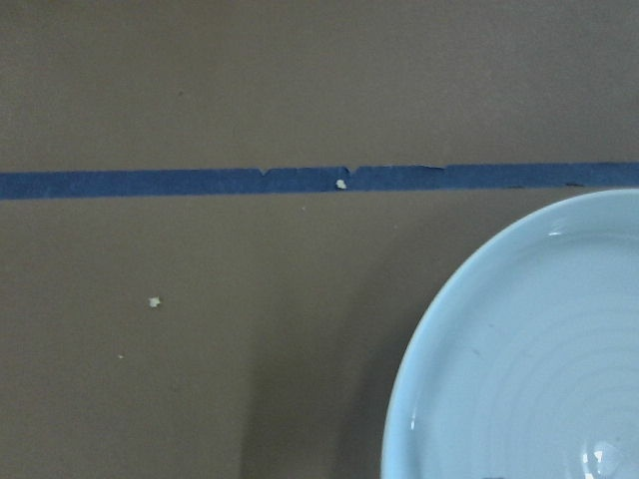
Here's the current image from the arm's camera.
The distance from the camera to the spot at (153, 312) comes out to 15.9 centimetres.
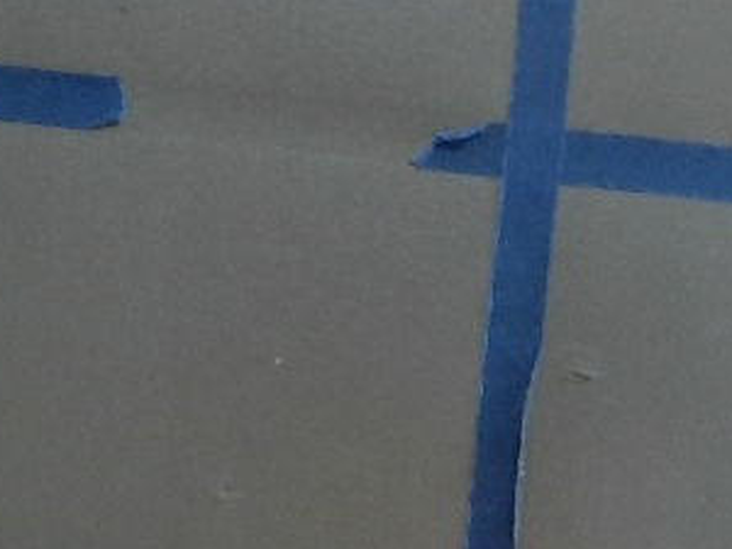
The distance from the camera to the spot at (706, 164) comes out to 20.6 centimetres.
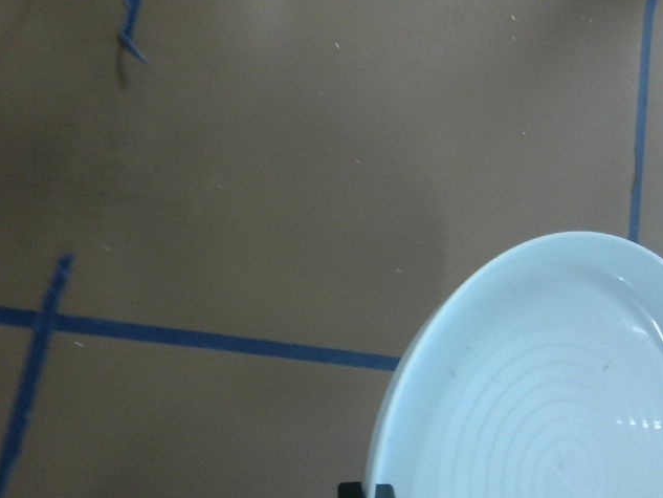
The distance from the camera to the spot at (440, 165) comes out to 34.9 centimetres.
